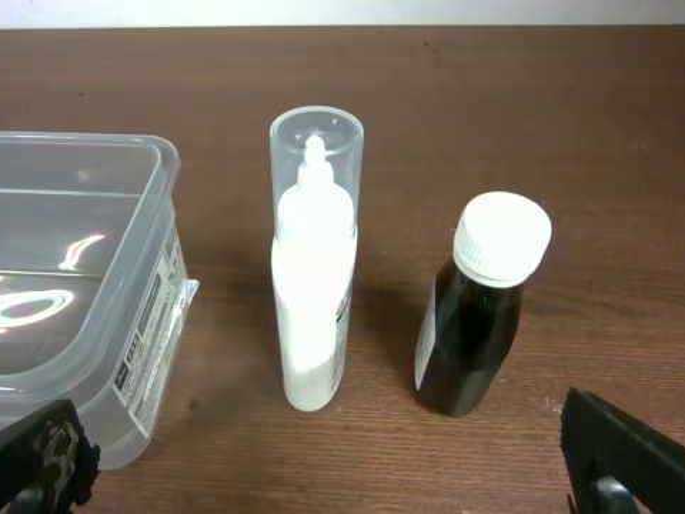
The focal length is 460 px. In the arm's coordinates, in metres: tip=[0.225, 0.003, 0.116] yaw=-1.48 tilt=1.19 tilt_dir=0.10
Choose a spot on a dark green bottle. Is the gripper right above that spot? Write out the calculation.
Dark green bottle: pixel (501, 240)
Going straight down, the gripper lands: below the image
Offset right in the image ≈ 0.066 m
Offset up in the image ≈ 0.069 m
Image right, in the arm's axes = (cos(yaw), sin(yaw)) = (cos(-1.48), sin(-1.48)) = (0.091, -0.996)
Image up, in the arm's axes = (-sin(yaw), cos(yaw)) = (0.996, 0.091)
Move = offset right × image right + offset up × image up = 0.066 × (0.091, -0.996) + 0.069 × (0.996, 0.091) = (0.075, -0.059) m
Goal = tip + move = (0.225, 0.003) + (0.075, -0.059) = (0.300, -0.056) m
Distance to move = √(0.075² + (-0.059)²) = 0.095 m
Lined up (within 0.02 m)? 0.095 ≥ 0.02, so no
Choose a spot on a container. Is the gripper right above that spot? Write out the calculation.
Container: pixel (23, 290)
Going straight down, the gripper lands: below the image
Offset right in the image ≈ -0.177 m
Offset up in the image ≈ 0.139 m
Image right, in the arm's axes = (cos(yaw), sin(yaw)) = (cos(-1.48), sin(-1.48)) = (0.091, -0.996)
Image up, in the arm's axes = (-sin(yaw), cos(yaw)) = (0.996, 0.091)
Move = offset right × image right + offset up × image up = -0.177 × (0.091, -0.996) + 0.139 × (0.996, 0.091) = (0.122, 0.189) m
Goal = tip + move = (0.225, 0.003) + (0.122, 0.189) = (0.347, 0.192) m
Distance to move = √(0.122² + 0.189²) = 0.225 m
Lined up (within 0.02 m)? 0.225 ≥ 0.02, so no
